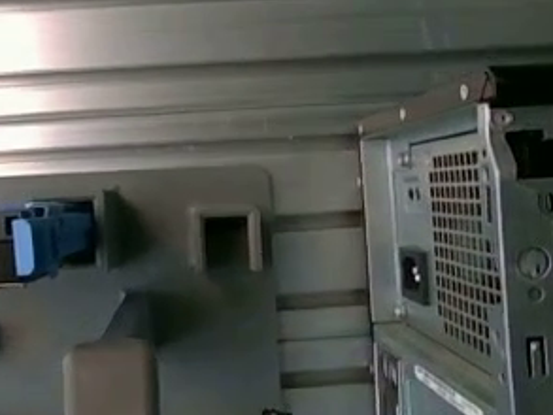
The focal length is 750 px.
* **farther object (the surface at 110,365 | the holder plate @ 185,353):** the holder plate @ 185,353
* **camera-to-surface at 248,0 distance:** 38cm
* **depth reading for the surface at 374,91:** 38cm
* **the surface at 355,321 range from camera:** 39cm
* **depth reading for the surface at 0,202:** 36cm
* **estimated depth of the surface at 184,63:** 37cm
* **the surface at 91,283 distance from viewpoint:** 36cm
